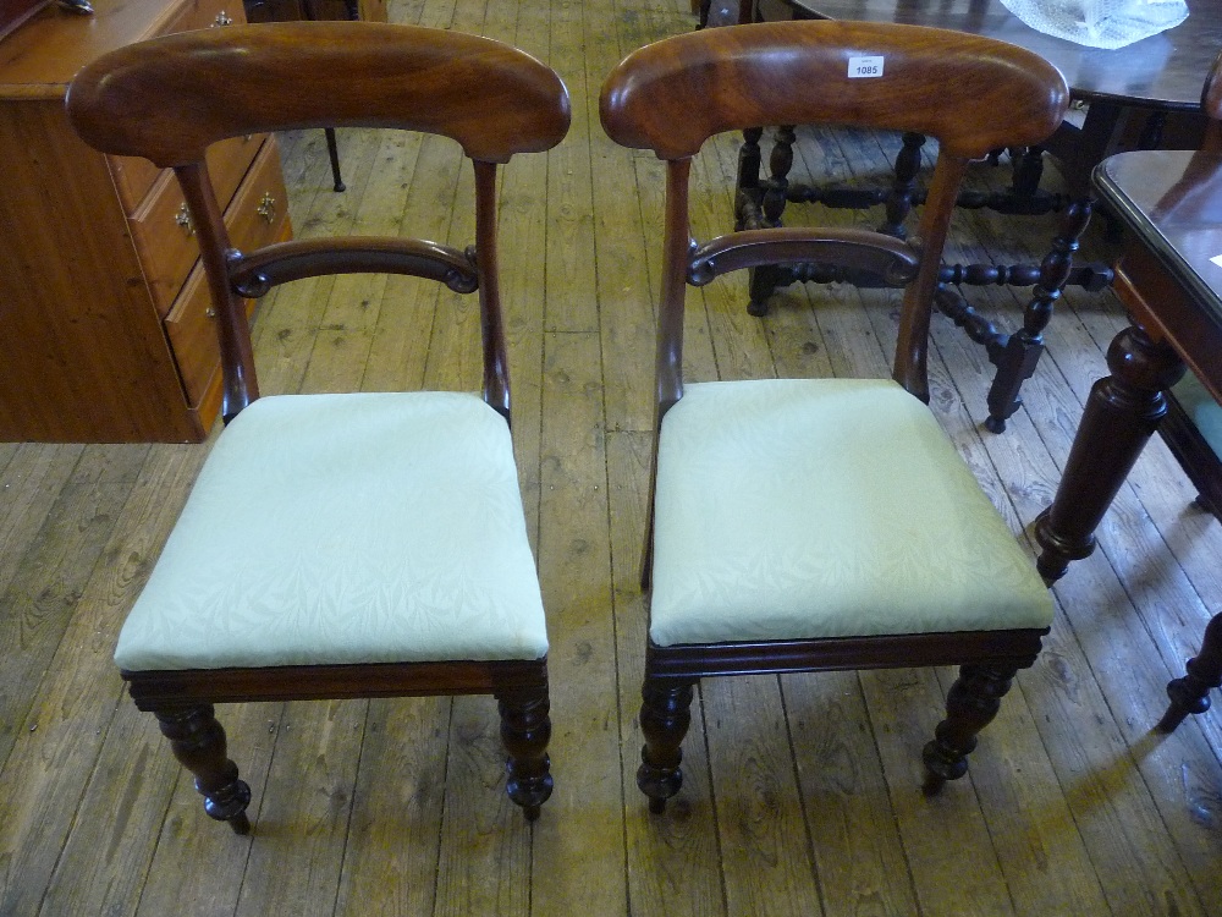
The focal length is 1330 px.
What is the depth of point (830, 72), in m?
1.437
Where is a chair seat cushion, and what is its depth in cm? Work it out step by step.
Pixel: (346, 543)
Opposite edges: (141, 594), (518, 506)
Apparent size = sqrt((518 - 141)^2 + (594 - 506)^2) = 387 px
True size: about 41.0 cm
Depth = focal length * true size / apparent size = 1330 * 41.0 / 387 = 140.9 cm
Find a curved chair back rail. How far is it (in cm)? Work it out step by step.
Pixel: (317, 88)
Opposite edges: (71, 92), (562, 88)
Apparent size = sqrt((562 - 71)^2 + (92 - 88)^2) = 491 px
True size: about 51.6 cm
Depth = focal length * true size / apparent size = 1330 * 51.6 / 491 = 139.8 cm
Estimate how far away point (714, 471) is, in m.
1.497
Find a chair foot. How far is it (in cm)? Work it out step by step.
Pixel: (662, 740)
Opposite edges: (656, 813), (667, 682)
Apparent size = sqrt((667 - 656)^2 + (813 - 682)^2) = 131 px
True size: about 14.9 cm
Depth = focal length * true size / apparent size = 1330 * 14.9 / 131 = 151.3 cm
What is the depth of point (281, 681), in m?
1.377
